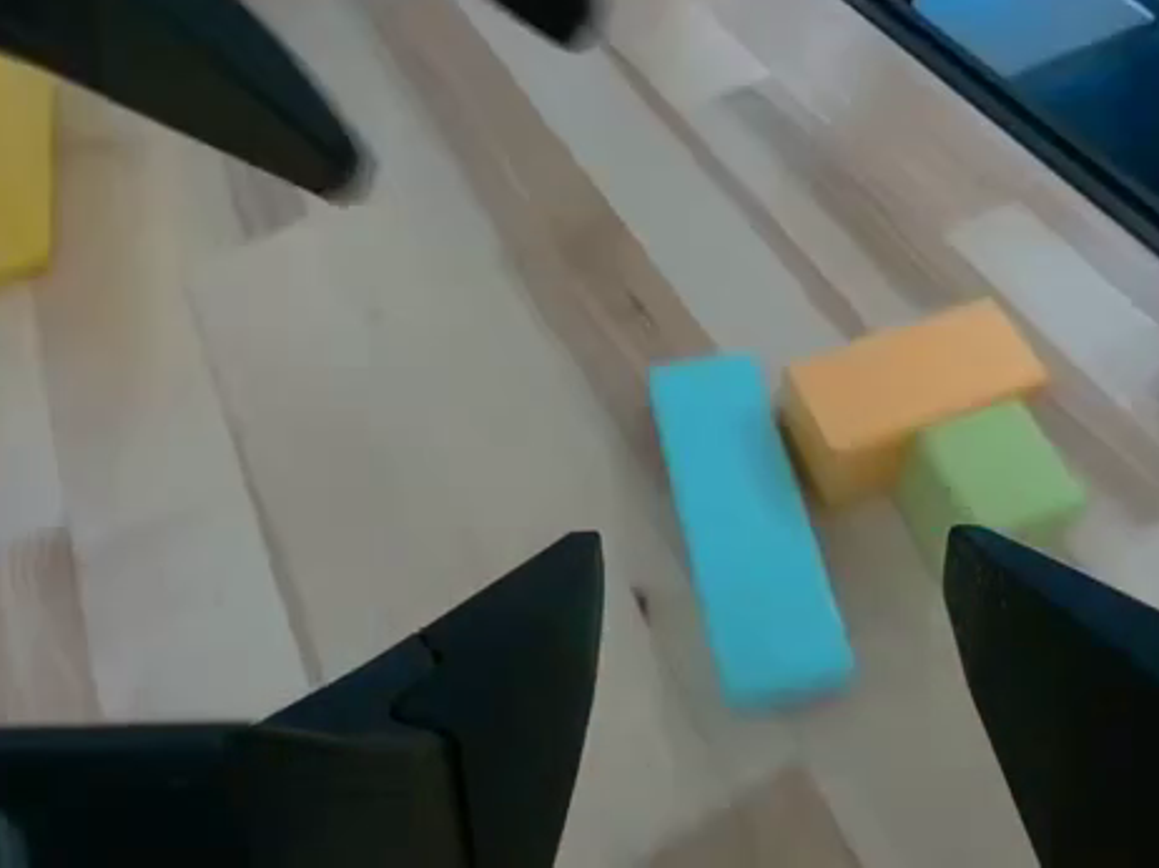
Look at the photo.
Estimate the width of the light blue block at (776, 630): is it below 7 cm?
A. Yes B. No
Answer: A.
Hey, how would you shift the green block at (987, 477) so it ends up where the light blue block at (776, 630) is? Use the camera's left/right, up/down and forward/back.
A. left by 5 cm, down by 3 cm and back by 0 cm B. right by 5 cm, down by 3 cm and back by 0 cm C. left by 5 cm, up by 3 cm and back by 0 cm D. right by 5 cm, up by 3 cm and back by 0 cm
Answer: A.
Ignoring horizontal offset, is the light blue block at (776, 630) down or up from the orange block at (926, 370) in the frame?
A. up B. down
Answer: B.
